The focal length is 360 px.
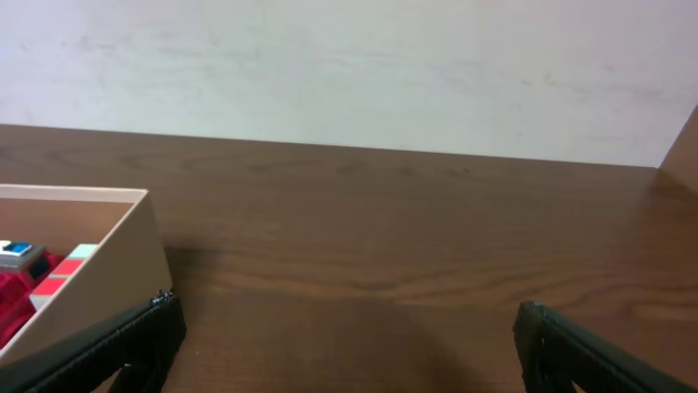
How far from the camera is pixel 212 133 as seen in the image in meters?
0.602

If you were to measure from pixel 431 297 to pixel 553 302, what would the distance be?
11.7 centimetres

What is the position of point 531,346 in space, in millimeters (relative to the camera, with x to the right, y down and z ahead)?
(46, 37, 86)

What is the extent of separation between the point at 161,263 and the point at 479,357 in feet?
0.883

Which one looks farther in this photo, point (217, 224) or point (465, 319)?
point (217, 224)

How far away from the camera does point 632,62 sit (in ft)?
1.712

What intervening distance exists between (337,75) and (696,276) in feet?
1.647

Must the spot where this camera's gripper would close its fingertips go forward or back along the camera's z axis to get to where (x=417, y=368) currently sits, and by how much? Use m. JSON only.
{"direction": "forward", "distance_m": 0.172}

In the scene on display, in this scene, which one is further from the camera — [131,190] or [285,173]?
[285,173]

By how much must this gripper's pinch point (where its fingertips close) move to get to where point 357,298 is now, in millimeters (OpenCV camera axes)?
(11, 60, 228)

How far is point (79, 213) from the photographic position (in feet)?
0.878

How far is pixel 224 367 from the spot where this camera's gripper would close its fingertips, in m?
0.208

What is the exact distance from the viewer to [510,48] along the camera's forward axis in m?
0.517

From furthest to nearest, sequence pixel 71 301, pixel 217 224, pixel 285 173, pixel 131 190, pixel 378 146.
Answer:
pixel 378 146 > pixel 285 173 > pixel 217 224 > pixel 131 190 > pixel 71 301

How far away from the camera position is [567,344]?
0.073 meters

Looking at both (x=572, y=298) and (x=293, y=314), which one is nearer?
(x=293, y=314)

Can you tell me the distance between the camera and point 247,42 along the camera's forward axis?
0.525 metres

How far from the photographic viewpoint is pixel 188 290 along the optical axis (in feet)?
1.041

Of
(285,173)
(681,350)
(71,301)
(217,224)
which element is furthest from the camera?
(285,173)

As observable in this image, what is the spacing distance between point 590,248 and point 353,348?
1.021 feet

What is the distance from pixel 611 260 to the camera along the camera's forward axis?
0.389 meters

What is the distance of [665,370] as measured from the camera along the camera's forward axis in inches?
10.91

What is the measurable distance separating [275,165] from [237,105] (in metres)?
0.130

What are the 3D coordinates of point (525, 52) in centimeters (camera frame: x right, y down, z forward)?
(26.5, -21.0, 51.9)

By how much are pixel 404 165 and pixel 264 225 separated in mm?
254

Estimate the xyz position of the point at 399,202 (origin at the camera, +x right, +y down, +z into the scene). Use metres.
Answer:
(0.071, 0.010, 0.468)

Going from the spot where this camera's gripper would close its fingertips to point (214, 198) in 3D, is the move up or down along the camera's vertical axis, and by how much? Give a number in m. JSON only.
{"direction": "up", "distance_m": 0.031}
